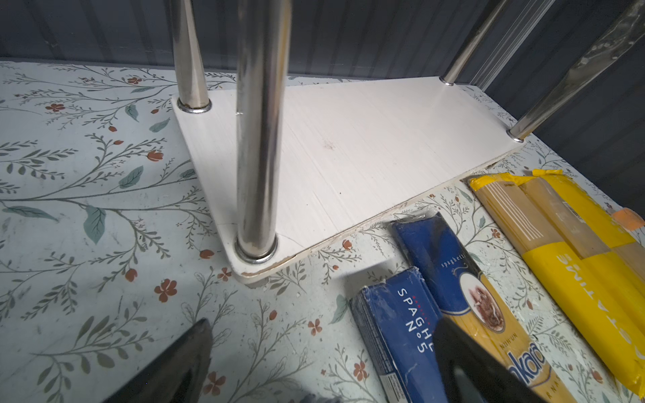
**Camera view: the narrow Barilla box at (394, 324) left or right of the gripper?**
Right.

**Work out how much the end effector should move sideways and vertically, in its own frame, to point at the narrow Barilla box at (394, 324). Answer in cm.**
Right: 5.9 centimeters, then down: 7.7 centimeters.

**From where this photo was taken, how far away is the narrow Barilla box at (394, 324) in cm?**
Approx. 18.2 centimeters.

